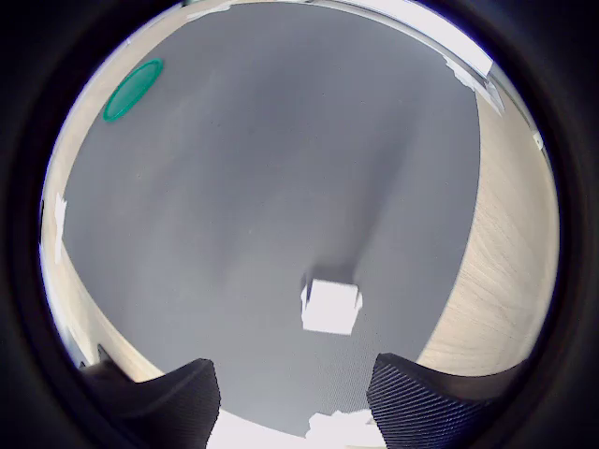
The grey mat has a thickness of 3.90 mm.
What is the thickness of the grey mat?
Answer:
3.90 mm
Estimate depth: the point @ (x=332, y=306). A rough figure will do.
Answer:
0.13 m
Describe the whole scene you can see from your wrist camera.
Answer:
A fisheye view looks down on a dark grey surface laid over a pale wooden table, with pieces of white tape at its edges. A small white block-like object sits near the gripper, and a thin green disc-like item lies towards the upper left. Two dark, ridged gripper fingers reach in from the bottom of the view.
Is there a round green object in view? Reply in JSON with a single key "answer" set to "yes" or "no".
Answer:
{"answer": "yes"}
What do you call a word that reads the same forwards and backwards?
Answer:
A palindrome
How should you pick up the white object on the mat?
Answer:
Centre the open fingers around its opposite sides and close them gently before lifting straight up.
